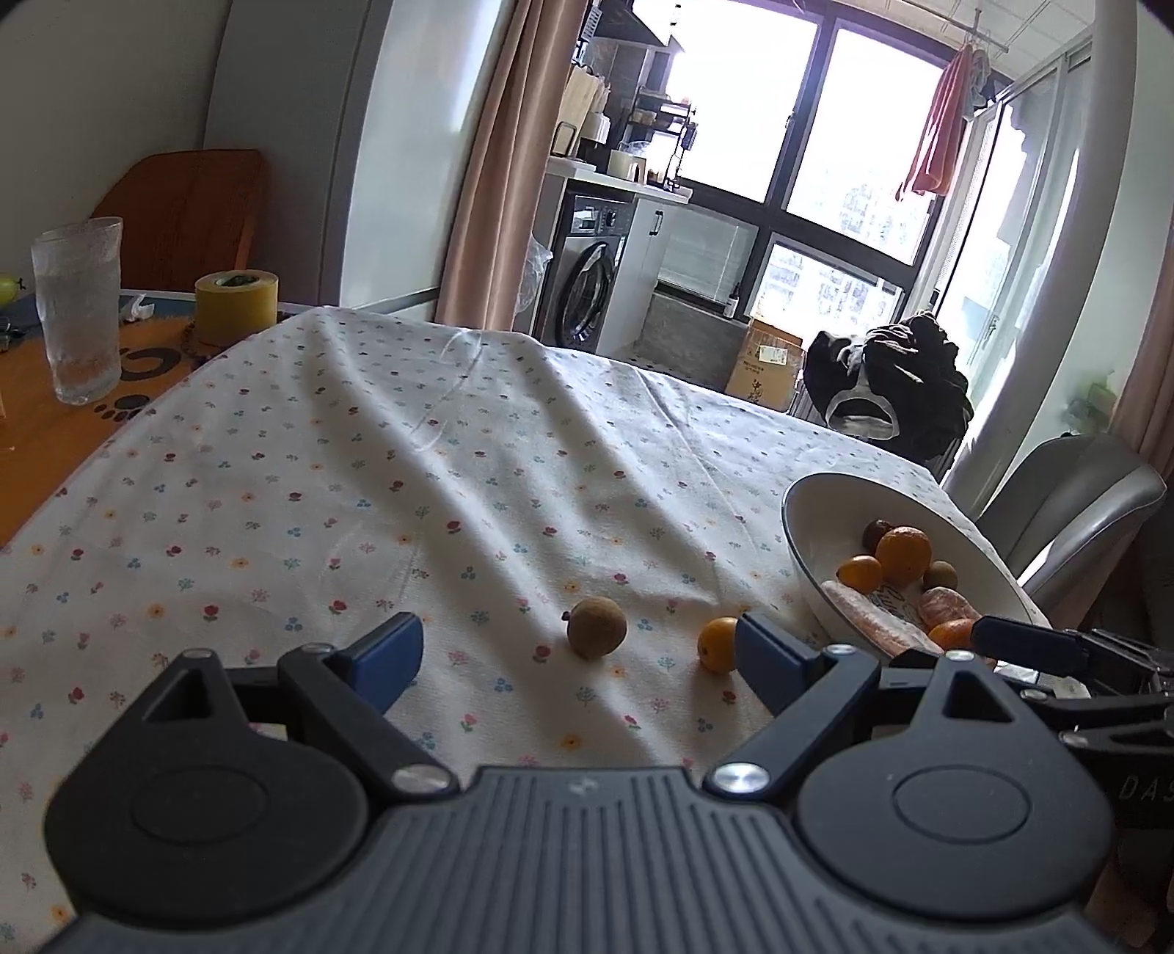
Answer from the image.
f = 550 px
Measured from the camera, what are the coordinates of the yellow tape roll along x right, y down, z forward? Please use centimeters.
(-28.9, -15.3, 37.4)
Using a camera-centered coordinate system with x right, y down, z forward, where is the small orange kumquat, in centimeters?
(6.0, 6.7, 22.9)
